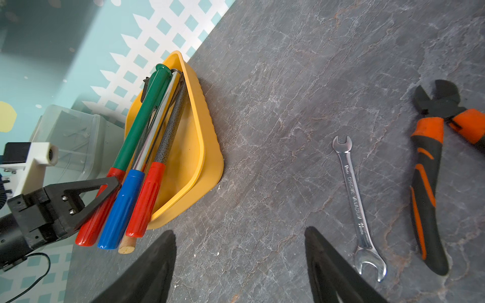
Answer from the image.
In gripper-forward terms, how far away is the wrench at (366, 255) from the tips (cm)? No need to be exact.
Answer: Approx. 4 centimetres
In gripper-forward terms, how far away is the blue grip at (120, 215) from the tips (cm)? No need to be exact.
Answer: Approx. 12 centimetres
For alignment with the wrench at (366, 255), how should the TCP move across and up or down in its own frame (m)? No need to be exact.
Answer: 0.12 metres to the right, 0.07 metres down
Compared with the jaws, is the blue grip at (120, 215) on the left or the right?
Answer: Left
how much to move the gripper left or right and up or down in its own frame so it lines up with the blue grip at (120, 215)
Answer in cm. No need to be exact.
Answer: 18 centimetres to the left, 11 centimetres down
